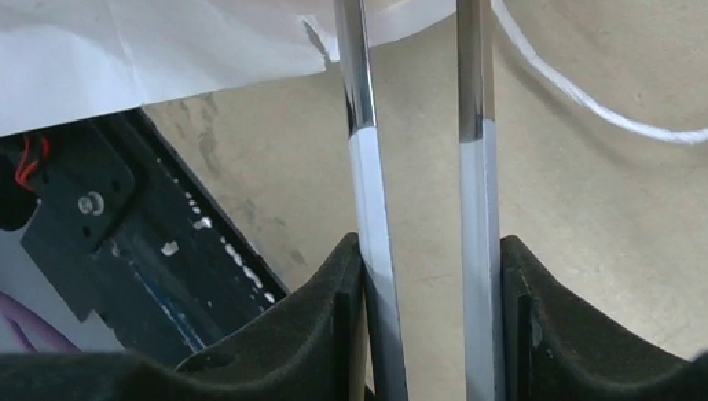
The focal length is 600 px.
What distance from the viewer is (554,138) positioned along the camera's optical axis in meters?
0.218

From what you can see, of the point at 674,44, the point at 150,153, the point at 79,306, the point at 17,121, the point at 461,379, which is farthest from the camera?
the point at 79,306

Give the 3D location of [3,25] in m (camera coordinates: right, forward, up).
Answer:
(-0.085, 0.156, 0.043)

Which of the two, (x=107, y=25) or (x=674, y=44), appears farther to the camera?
(x=674, y=44)

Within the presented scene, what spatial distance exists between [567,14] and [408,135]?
3.19 inches

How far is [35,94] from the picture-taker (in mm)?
157

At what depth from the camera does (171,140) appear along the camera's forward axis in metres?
0.324

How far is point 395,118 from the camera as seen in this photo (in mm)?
253

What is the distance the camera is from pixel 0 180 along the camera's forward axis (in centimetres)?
38.7

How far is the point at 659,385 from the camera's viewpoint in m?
0.040

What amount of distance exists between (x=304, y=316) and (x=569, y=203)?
156mm

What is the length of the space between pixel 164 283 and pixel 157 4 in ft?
0.671

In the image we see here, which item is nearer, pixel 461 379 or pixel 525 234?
pixel 525 234

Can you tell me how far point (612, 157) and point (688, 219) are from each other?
0.035 m

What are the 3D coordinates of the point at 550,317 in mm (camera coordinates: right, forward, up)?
(30, 88, -18)

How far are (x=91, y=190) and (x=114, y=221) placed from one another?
0.071 feet

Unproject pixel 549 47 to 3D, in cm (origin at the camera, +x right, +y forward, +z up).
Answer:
(7.3, 21.2, 5.7)

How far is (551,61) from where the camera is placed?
0.212 meters

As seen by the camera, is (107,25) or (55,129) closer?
(107,25)

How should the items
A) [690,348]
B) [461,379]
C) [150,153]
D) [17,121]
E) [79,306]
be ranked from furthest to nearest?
[79,306], [150,153], [461,379], [690,348], [17,121]

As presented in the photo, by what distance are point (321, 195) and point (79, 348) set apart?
21.2 centimetres

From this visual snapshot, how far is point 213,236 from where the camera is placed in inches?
12.61

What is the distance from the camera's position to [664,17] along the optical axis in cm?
18.8
